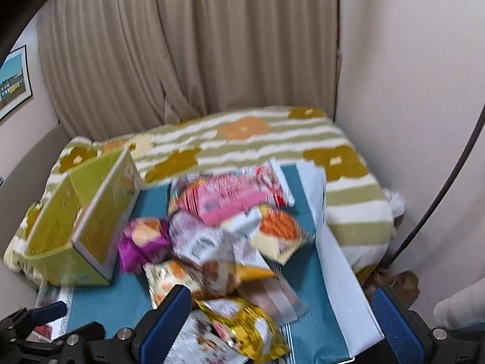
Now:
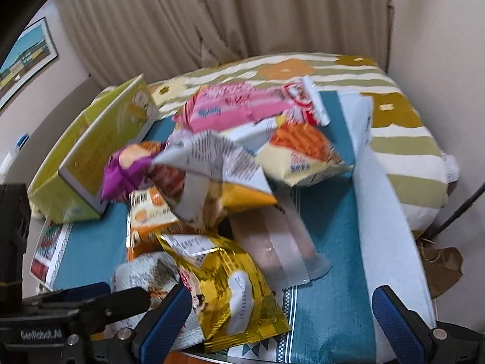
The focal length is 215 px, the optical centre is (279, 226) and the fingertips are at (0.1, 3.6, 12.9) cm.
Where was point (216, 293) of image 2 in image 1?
[246, 334]
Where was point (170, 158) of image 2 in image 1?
[210, 256]
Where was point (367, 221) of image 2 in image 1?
[329, 277]
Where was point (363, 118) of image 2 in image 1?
[319, 192]
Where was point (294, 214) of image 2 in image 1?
[281, 276]
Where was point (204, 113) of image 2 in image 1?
[208, 207]
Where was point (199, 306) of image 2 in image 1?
[235, 344]
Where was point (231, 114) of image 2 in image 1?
[227, 207]
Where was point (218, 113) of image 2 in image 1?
[218, 206]
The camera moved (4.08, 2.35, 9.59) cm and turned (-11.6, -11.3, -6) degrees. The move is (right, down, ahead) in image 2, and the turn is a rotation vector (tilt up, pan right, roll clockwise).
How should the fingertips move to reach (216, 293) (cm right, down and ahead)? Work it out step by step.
In image 1: (246, 334)
Lens distortion: large, but it has little effect on this depth
With the camera's turn undone = (246, 334) rotated by (11.6, 11.3, 6) degrees = (282, 281)
Shift in x = 282 - 216 = 66 px
Pixels from centre = 282 - 279 = 3 px
Depth = (focal length * move right - pixels from centre * move ahead) / shift = (215 * 4.08 - 3 * 9.59) / 66 = (877.2 - 28.77) / 66 = 848.43 / 66 = 12.9 cm
Right of the camera: about -4.0 cm
Down from the camera: about 4.3 cm
Offset = (right, down, depth) - fingertips = (-4.0, 4.3, 12.9) - (0.1, 3.6, 12.9) = (-4.1, 0.7, 0.0) cm
Between the fingers? maybe
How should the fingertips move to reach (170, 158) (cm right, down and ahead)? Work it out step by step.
In image 1: (210, 256)
Lens distortion: too large to triangulate
Estimated depth: about 11.9 cm
Right of the camera: about -6.9 cm
Down from the camera: about -4.3 cm
Offset = (right, down, depth) - fingertips = (-6.9, -4.3, 11.9) - (0.1, 3.6, 12.9) = (-7.0, -7.9, -1.0) cm
Between the fingers? no
